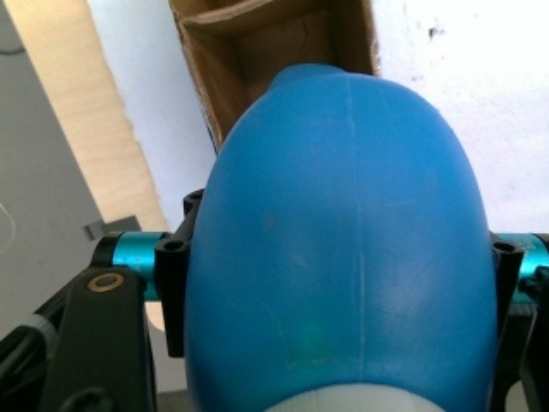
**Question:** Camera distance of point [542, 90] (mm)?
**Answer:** Approximately 340 millimeters.

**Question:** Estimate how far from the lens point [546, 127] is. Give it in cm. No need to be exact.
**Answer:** Approximately 35 centimeters.

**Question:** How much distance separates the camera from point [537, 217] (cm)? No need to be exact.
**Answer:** Approximately 38 centimeters.

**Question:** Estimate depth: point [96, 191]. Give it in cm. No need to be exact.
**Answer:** Approximately 42 centimeters.

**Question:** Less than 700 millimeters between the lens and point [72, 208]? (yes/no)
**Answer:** No.

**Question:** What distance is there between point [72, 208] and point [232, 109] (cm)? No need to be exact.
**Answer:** Approximately 109 centimeters.

